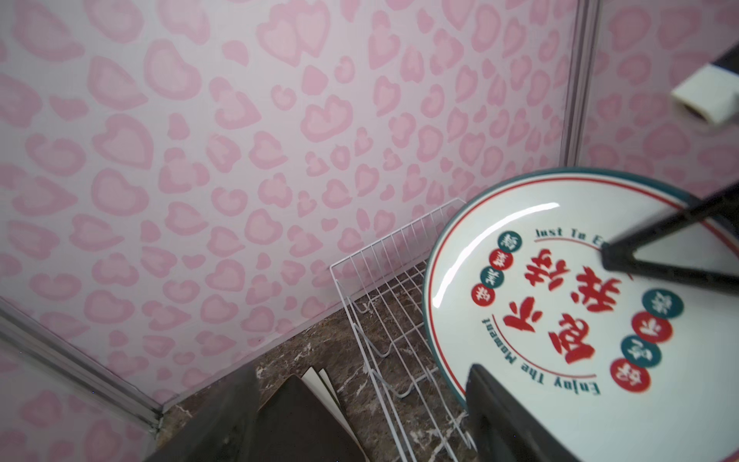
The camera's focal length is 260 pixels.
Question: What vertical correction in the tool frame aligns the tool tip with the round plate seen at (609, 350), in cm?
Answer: Down 5.7 cm

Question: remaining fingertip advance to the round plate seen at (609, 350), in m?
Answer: 0.058 m

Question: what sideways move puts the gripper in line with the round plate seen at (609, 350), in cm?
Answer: Right 16.9 cm

